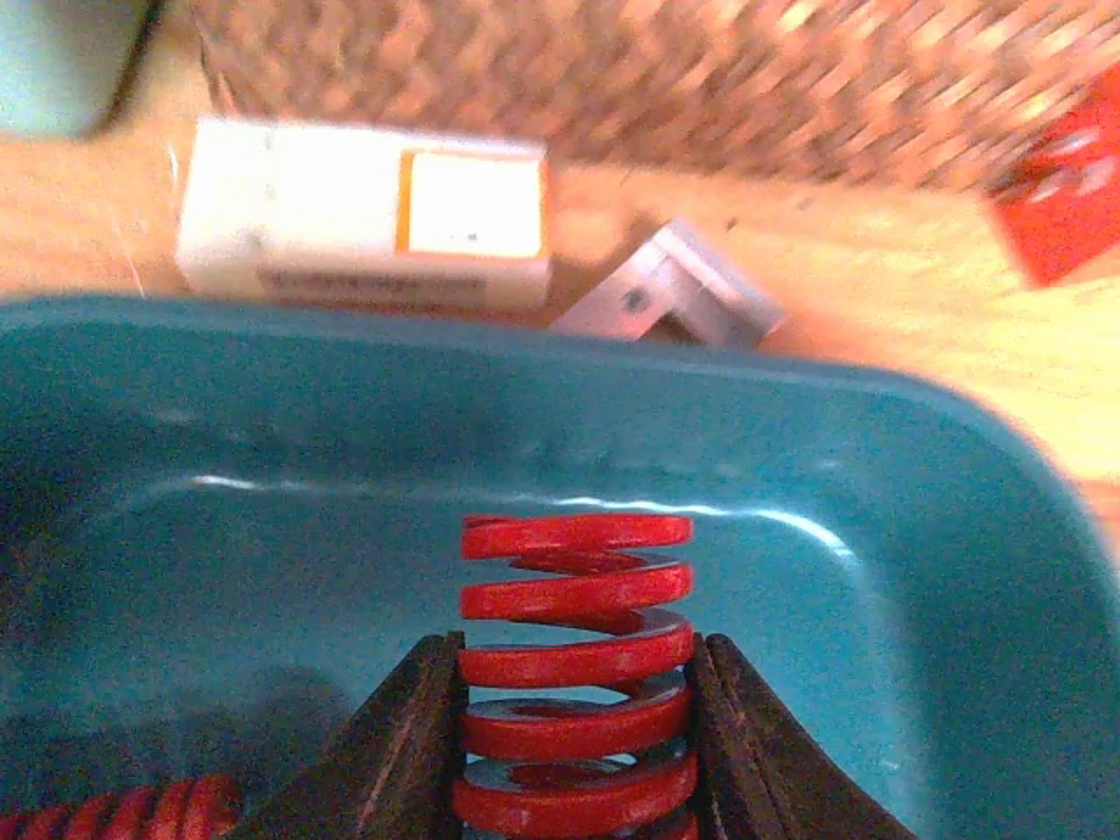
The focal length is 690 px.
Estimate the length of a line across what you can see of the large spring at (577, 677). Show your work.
Real size: about 2.7 cm
Opposite edges: (462, 677), (681, 677)
Size in pixels = 681 - 462 = 219 px
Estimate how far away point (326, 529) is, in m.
0.169
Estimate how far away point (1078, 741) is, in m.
0.136
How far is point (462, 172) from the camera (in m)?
0.194
